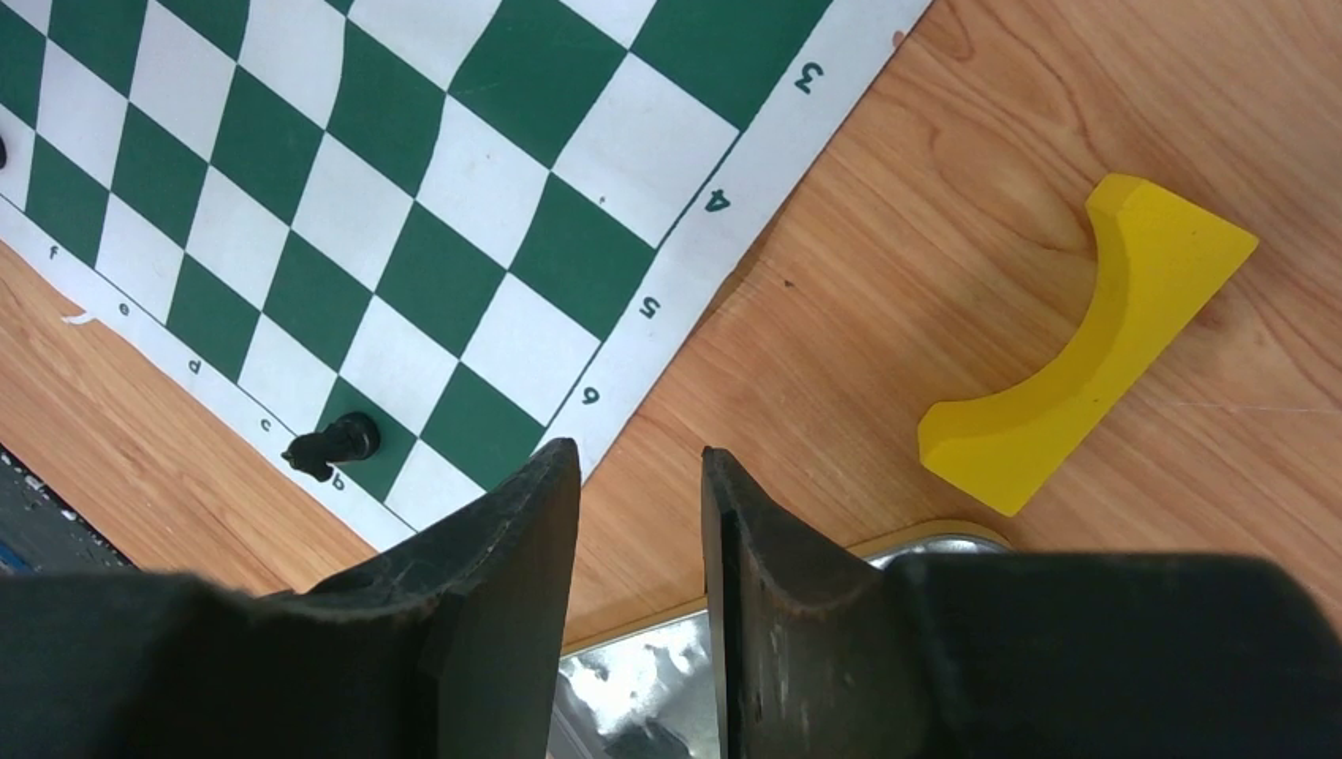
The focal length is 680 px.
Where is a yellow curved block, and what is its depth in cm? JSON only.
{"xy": [999, 438], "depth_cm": 15.4}
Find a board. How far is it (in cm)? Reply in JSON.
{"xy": [402, 209], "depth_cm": 21.1}
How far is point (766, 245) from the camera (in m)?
0.18
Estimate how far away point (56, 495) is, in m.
0.33
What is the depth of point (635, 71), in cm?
17.6
